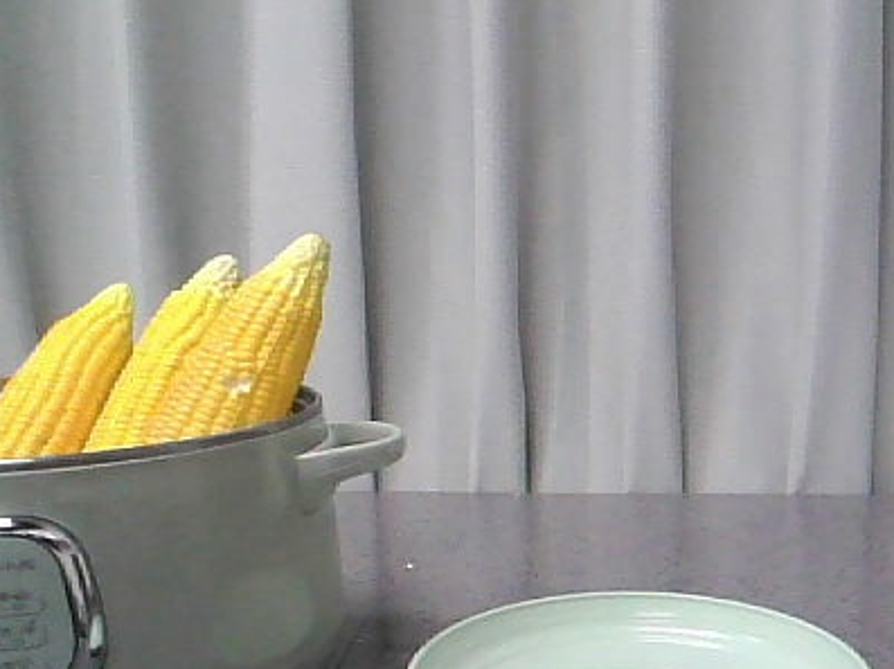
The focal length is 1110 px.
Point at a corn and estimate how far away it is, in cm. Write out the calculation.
Pixel: (41, 415)
Edge pixels: (26, 361), (99, 411)
Size in the image = sqrt((99 - 26)^2 + (411 - 361)^2) = 88 px
Actual size: about 4.1 cm
Depth = focal length * actual size / size in the image = 1110 * 4.1 / 88 = 51.7 cm
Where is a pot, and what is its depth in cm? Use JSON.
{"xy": [106, 613], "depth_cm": 39.0}
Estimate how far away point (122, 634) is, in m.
0.394
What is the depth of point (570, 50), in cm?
85.7
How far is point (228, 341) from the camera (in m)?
0.483
